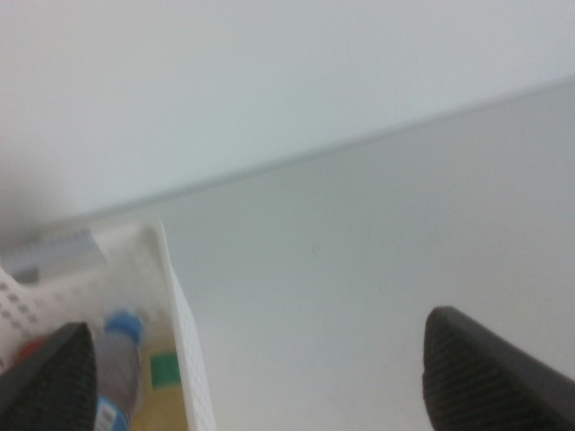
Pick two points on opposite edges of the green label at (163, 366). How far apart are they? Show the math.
Physical span ≈ 2.9 cm
Edge pixels: (162, 354), (167, 387)
Span in the image = √((167 - 162)² + (387 - 354)²) = 33 px
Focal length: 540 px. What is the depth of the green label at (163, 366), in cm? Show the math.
Depth = focal length × physical span / span in the image = 540 × 2.9 / 33 = 47.5 cm
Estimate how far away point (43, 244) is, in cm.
41.1
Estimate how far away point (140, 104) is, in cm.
49.5
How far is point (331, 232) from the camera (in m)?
0.529
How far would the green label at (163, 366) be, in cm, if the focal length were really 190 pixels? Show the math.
Depth = focal length × physical span / span in the image = 190 × 2.9 / 33 = 16.7 cm
